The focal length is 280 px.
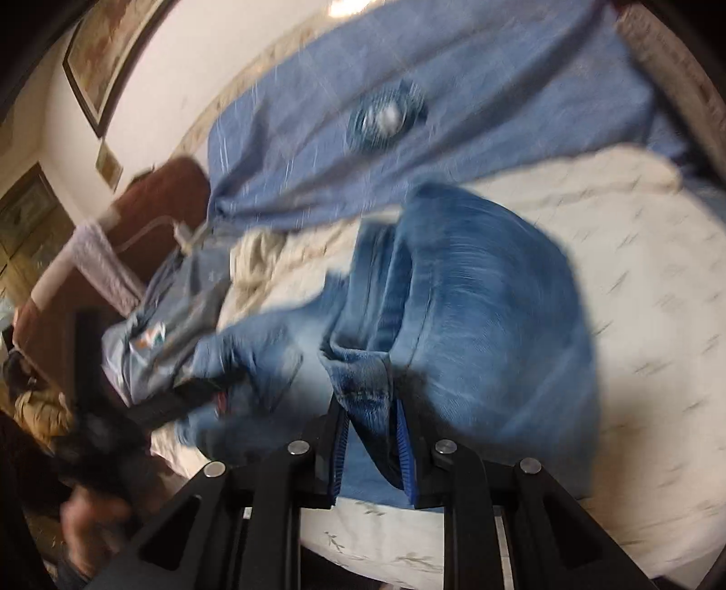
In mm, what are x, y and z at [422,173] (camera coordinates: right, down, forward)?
(94, -249, 424)

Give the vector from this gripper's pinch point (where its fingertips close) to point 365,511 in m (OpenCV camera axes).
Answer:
(-0.003, 0.107, 0.043)

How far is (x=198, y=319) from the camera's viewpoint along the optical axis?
0.448 metres

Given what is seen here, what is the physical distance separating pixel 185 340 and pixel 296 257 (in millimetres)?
267

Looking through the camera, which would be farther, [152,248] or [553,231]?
[152,248]

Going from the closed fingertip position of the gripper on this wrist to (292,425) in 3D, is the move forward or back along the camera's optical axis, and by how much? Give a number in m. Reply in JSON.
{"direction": "forward", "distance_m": 0.105}

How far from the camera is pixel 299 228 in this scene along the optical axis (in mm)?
567

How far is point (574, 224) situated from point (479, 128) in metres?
0.244

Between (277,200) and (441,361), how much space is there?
0.543 meters

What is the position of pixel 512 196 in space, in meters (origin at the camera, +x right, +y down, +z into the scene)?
(0.193, -0.163, 0.310)

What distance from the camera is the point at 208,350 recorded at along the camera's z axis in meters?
0.349

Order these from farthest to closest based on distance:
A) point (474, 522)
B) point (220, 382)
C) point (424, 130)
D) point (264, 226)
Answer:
point (264, 226) > point (424, 130) > point (220, 382) > point (474, 522)

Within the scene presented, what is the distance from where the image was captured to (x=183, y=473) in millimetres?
301

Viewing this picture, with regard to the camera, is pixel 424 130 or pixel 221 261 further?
pixel 221 261

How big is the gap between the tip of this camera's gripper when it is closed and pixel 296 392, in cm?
15.0

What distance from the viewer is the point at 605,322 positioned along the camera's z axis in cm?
15.3

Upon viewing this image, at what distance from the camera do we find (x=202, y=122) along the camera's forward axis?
0.751 meters

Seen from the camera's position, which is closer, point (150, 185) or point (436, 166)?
point (436, 166)

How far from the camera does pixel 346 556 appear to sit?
15.4 cm

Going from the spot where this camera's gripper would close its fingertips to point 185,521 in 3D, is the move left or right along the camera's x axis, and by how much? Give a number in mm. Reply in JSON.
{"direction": "left", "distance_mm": 44}

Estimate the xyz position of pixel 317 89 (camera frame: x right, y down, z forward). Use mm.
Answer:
(-102, -469, 419)

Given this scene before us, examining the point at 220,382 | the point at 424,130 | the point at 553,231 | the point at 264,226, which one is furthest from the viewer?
the point at 264,226

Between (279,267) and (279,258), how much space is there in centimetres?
2.7

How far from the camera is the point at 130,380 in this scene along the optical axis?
375 millimetres

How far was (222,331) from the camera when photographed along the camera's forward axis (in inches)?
14.00

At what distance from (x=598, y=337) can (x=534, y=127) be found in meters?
0.360

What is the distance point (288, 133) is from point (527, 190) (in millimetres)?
497
